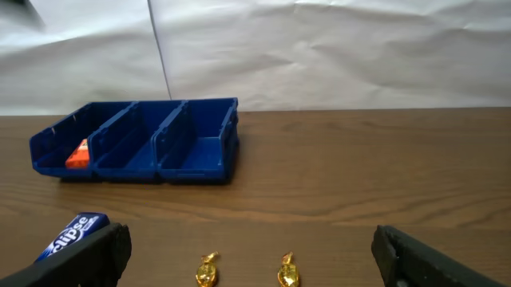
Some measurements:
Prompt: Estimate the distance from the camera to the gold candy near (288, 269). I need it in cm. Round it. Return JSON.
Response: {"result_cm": 26}

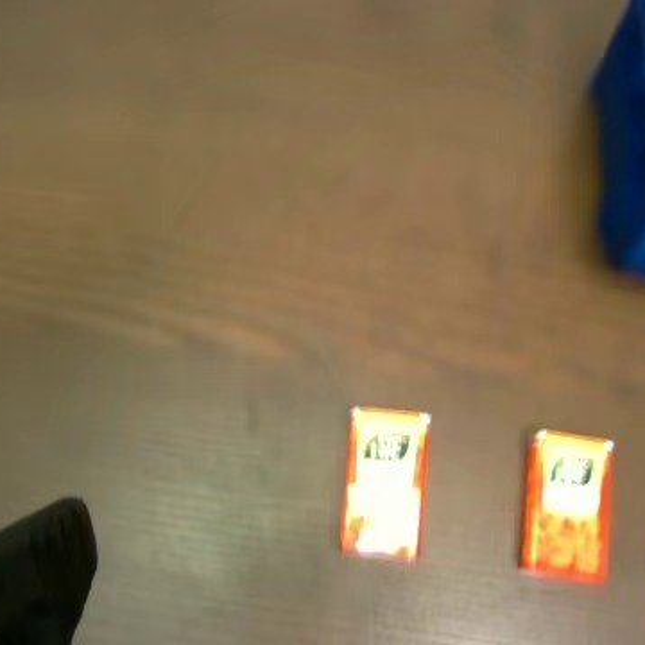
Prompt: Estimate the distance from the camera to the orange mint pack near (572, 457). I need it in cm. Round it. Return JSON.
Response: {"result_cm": 27}

